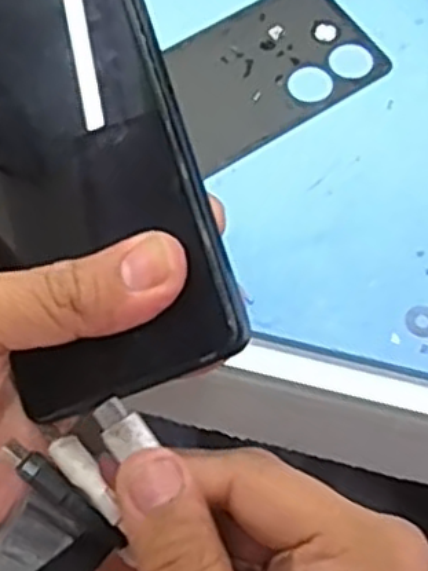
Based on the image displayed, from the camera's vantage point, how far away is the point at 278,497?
0.766ft

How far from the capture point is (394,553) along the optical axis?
0.220 metres

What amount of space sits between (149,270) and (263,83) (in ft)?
0.690

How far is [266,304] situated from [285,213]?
46 millimetres

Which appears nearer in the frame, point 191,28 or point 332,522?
point 332,522

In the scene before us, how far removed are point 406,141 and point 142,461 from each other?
22.6 cm

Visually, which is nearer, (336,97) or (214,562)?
(214,562)

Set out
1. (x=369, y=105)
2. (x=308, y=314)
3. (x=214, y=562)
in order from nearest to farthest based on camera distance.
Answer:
(x=214, y=562), (x=308, y=314), (x=369, y=105)

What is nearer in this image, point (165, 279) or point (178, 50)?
point (165, 279)

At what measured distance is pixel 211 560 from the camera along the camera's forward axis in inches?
8.71

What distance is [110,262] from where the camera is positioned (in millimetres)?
234

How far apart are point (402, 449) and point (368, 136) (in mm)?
151

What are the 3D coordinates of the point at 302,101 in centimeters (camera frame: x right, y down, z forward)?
(4.2, -8.9, 40.8)

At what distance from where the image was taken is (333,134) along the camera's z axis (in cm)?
40.0

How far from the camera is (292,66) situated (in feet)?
1.366

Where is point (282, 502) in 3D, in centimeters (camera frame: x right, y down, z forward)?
(1.9, 5.9, 23.3)

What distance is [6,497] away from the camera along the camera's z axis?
252 mm

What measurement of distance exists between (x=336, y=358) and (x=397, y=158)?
4.03 inches

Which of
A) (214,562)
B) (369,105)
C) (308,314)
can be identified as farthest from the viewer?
(369,105)

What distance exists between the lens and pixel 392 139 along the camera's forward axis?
1.305ft

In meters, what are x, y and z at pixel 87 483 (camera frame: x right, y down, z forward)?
(-0.036, 0.056, 0.245)

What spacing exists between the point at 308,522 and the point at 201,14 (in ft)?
0.938

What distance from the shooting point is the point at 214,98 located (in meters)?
0.409
